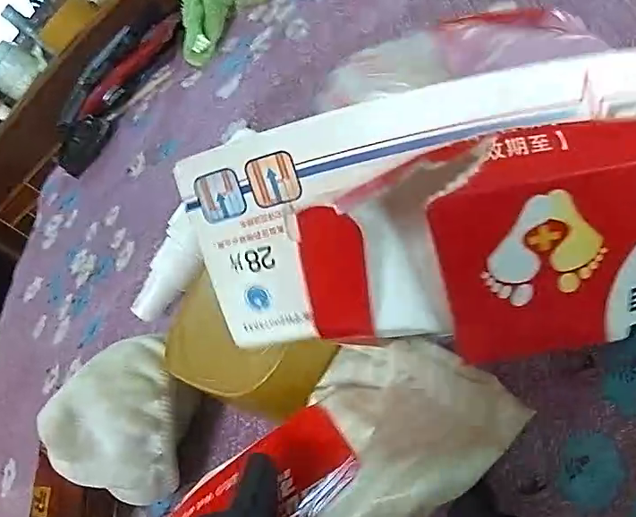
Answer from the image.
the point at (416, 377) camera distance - 4.1 in.
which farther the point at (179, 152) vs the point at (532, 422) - The point at (179, 152).
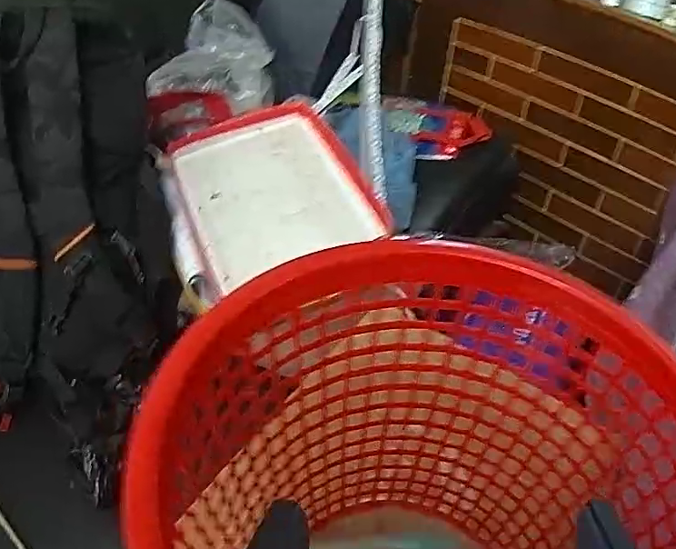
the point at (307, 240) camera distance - 26.0 in.
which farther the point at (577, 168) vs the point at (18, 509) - The point at (577, 168).
